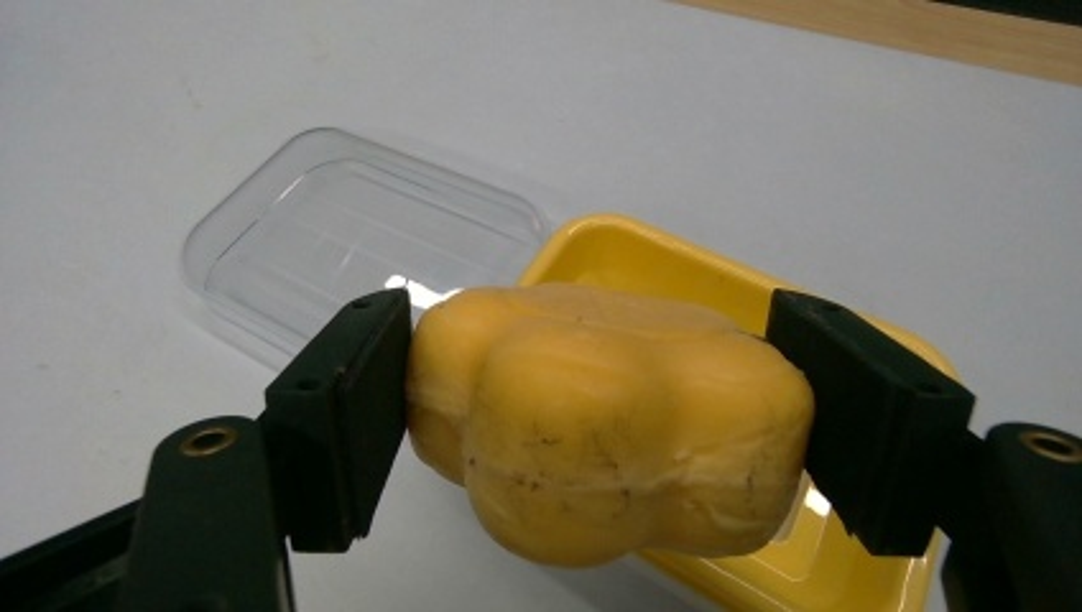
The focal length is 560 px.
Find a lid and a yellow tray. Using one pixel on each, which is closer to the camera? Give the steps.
Lid: pixel (350, 220), depth ≈ 24.3 cm
Yellow tray: pixel (812, 572), depth ≈ 15.6 cm
Compare the depths: 15.6 < 24.3
Closer: yellow tray
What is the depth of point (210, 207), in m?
0.253
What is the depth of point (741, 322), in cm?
18.2
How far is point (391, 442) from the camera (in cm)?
8.3
